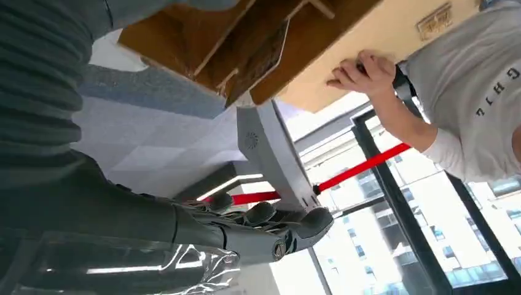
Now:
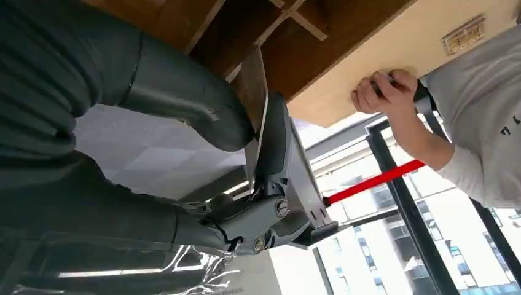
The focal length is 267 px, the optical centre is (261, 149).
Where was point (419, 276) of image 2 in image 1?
[408, 262]
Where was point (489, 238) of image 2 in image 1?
[470, 221]
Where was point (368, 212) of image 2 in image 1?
[357, 202]
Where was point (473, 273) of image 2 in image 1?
[457, 255]
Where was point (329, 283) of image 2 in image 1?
[323, 276]
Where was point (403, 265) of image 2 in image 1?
[392, 251]
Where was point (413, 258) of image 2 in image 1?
[400, 244]
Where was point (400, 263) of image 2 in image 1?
[389, 250]
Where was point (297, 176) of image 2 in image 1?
[288, 167]
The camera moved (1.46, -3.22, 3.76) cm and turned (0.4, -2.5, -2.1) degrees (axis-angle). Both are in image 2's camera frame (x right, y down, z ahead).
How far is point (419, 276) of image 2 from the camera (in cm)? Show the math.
Same point in image 1: (408, 262)
Lens distortion: small
With the camera's turn undone = (408, 262) rotated by (-0.4, 2.5, 2.1) degrees = (420, 273)
Shift in y = 273 - 276 = -3 px, too small to triangulate
Depth ~ 317.0 cm
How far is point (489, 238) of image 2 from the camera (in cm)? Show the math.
Same point in image 1: (470, 221)
Lens distortion: small
With the camera's turn undone = (470, 221) rotated by (-0.4, 2.5, 2.1) degrees = (487, 234)
Shift in y = 234 - 238 = -4 px, too small to triangulate
Depth ~ 269.3 cm
